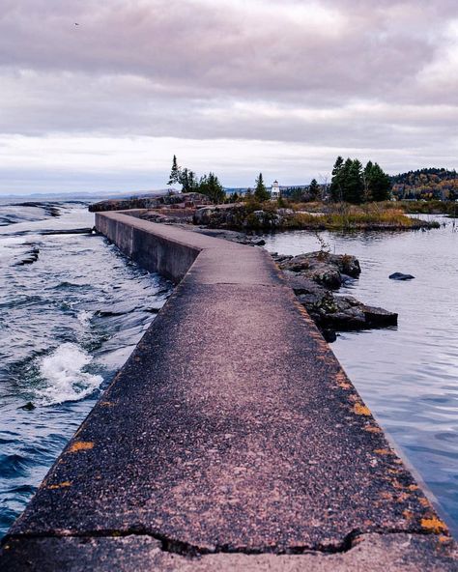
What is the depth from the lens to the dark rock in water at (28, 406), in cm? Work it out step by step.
Edge pixels: (19, 407), (35, 407)
True size across the line of sight ≈ 15.7 cm
Size in pixels = 35 − 19 = 16 px
Focal length ≈ 540 px
Depth = focal length × true size ÷ size in pixels = 540 × 15.7 ÷ 16 = 529.9 cm
